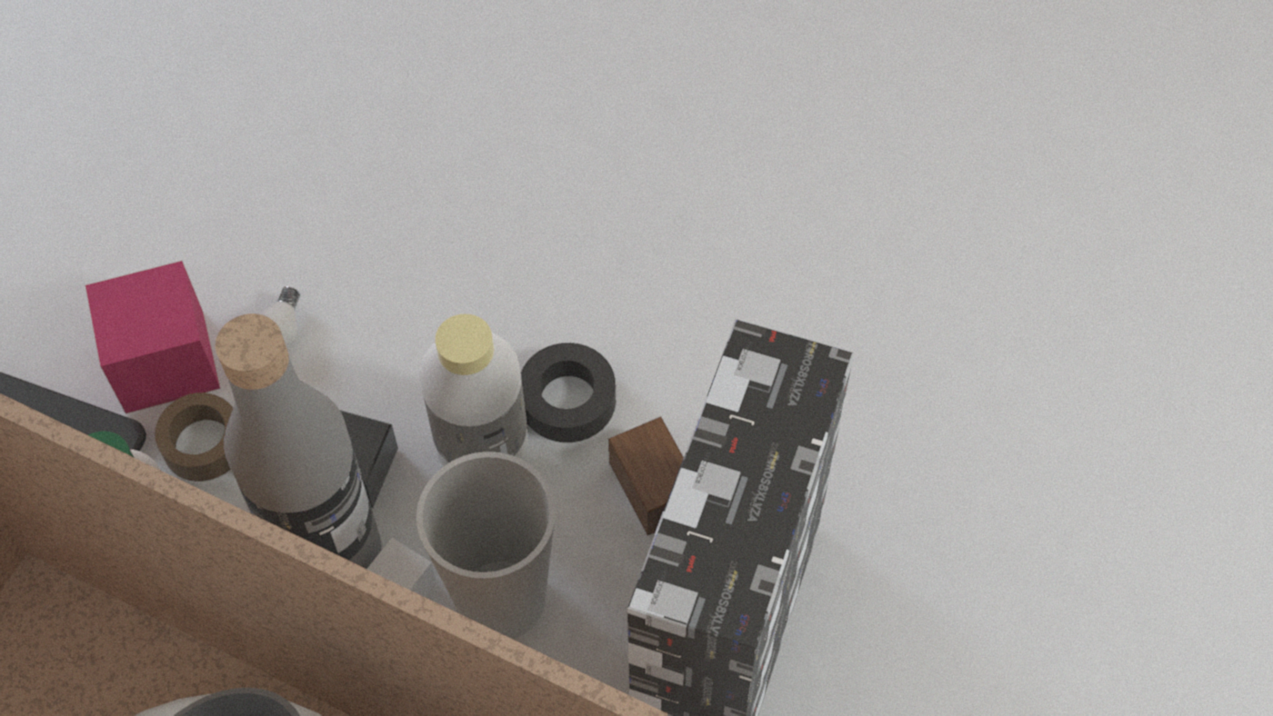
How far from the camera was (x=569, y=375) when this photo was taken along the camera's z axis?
1058 millimetres

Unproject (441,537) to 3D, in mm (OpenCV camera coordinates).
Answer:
(-101, 93, 932)

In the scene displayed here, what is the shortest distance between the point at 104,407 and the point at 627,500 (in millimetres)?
313

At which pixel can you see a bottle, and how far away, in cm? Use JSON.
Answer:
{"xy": [473, 392], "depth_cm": 94.7}

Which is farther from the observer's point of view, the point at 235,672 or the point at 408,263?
the point at 408,263

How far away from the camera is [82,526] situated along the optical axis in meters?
0.892

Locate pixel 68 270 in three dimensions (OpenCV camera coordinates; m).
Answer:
(-0.348, -0.054, 1.098)

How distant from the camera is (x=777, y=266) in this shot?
43.18 inches

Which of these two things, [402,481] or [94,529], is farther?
[402,481]

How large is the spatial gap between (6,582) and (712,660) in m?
0.430

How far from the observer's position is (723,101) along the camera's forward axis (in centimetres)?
116.1

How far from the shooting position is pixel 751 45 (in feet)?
3.883

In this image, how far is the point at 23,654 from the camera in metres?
0.970

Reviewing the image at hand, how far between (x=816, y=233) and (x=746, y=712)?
36.8cm

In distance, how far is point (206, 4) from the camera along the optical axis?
120.4cm

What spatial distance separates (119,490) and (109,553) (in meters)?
0.119

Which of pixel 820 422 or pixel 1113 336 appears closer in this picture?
pixel 820 422

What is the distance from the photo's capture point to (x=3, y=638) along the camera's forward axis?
3.199ft
